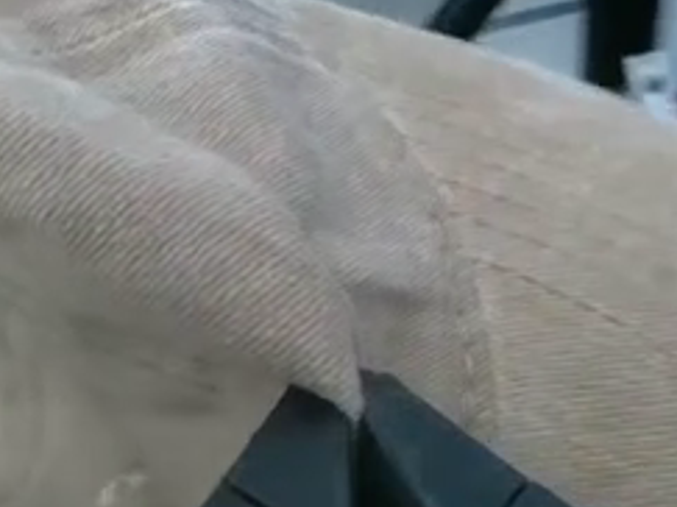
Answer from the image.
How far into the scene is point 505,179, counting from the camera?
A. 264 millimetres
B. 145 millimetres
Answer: B
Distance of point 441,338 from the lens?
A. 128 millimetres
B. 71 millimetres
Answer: A
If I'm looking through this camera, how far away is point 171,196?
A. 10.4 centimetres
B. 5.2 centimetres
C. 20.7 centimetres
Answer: A
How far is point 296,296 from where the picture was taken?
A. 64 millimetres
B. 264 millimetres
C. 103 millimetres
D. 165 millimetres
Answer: C
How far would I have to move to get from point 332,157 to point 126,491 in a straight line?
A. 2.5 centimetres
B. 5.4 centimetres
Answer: B
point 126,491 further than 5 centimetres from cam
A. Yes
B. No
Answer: A
